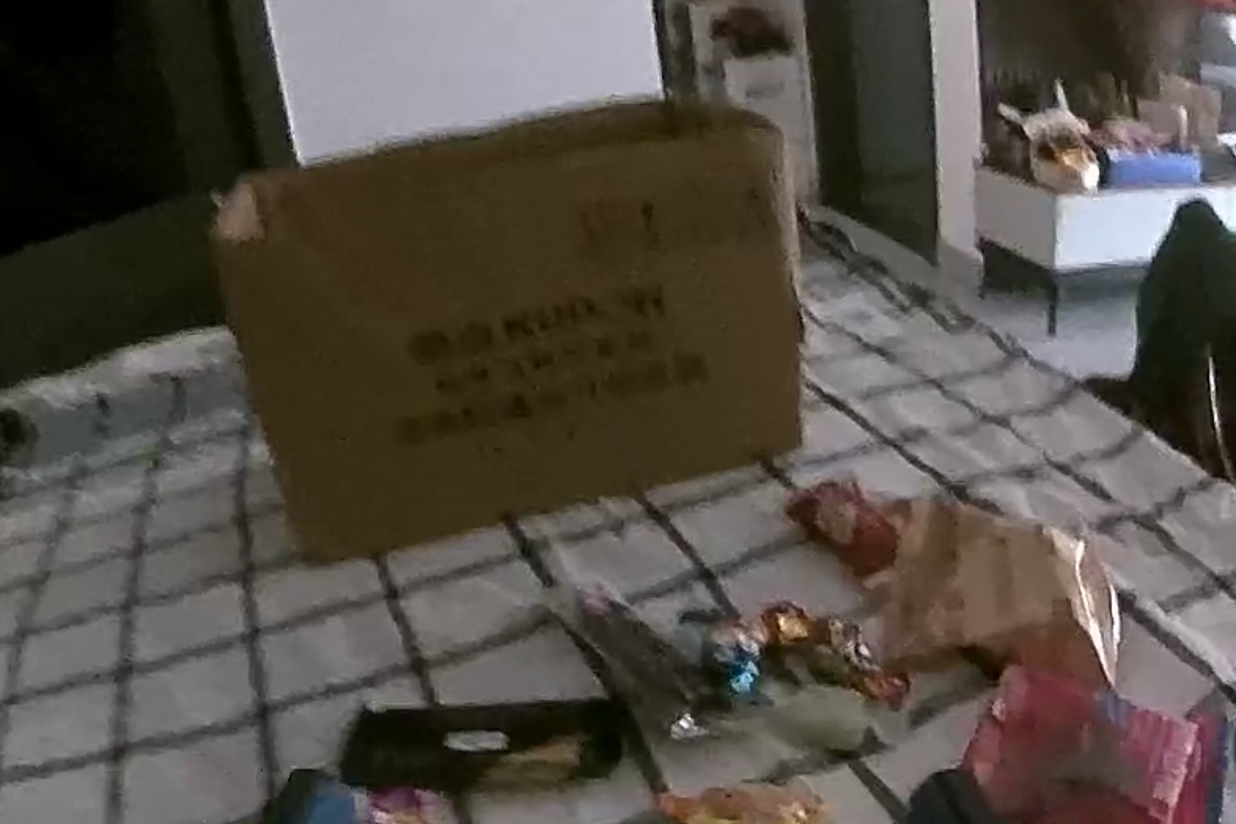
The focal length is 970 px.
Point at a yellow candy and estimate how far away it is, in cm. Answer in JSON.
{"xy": [752, 818], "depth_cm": 24.3}
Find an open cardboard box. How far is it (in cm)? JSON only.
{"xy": [516, 331], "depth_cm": 37.2}
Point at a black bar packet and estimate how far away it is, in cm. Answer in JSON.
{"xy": [485, 747], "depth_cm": 28.6}
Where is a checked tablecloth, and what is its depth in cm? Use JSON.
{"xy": [139, 598], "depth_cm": 40.5}
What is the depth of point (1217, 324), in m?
0.493
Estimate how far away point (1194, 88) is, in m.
2.132
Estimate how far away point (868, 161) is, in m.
3.269
